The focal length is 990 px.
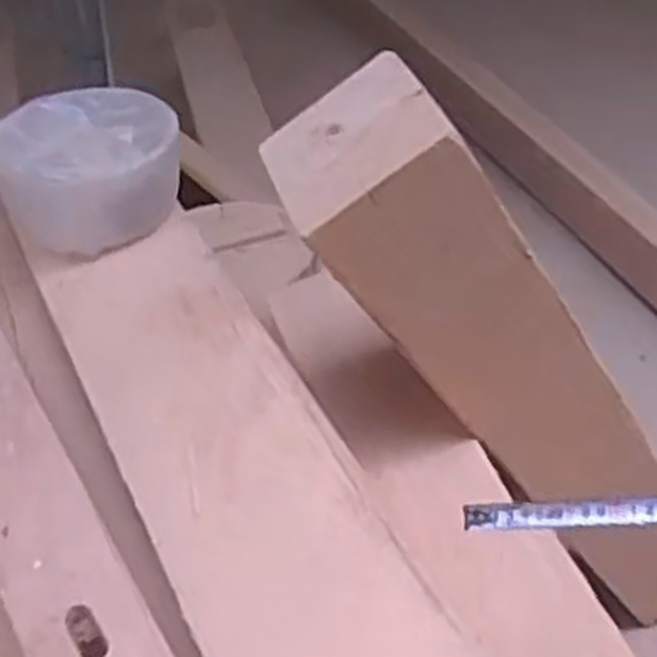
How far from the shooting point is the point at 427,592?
2.020 feet

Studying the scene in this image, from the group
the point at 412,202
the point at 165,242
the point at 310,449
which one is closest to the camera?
the point at 310,449

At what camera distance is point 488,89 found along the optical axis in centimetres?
230.2

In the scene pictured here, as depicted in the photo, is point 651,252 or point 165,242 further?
point 651,252

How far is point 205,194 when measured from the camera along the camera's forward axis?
149.9 centimetres

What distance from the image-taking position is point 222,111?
223.5 cm

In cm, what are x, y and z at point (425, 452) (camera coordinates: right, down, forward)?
(10.0, 12.8, 101.2)

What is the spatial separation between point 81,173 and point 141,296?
0.381 ft

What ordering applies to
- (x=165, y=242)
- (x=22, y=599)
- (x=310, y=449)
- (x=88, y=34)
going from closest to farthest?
(x=22, y=599), (x=310, y=449), (x=165, y=242), (x=88, y=34)

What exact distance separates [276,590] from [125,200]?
0.44 metres

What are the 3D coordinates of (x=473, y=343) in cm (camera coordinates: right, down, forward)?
(13.6, 1.4, 92.8)

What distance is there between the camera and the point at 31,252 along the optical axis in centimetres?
93.5

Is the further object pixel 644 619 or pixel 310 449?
pixel 644 619

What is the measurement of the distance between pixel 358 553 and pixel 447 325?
1.004 ft

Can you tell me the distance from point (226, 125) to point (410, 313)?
4.747ft

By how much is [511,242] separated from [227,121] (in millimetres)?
1457

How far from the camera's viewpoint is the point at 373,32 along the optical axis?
239.3 cm

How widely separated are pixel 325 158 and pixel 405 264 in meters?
0.11

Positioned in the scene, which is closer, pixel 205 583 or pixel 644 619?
pixel 205 583

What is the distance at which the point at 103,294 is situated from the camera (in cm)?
87.6

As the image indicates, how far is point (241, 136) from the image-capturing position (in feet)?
7.24

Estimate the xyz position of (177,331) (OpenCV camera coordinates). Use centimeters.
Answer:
(-12.7, 0.3, 83.2)

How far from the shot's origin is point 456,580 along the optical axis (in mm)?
924
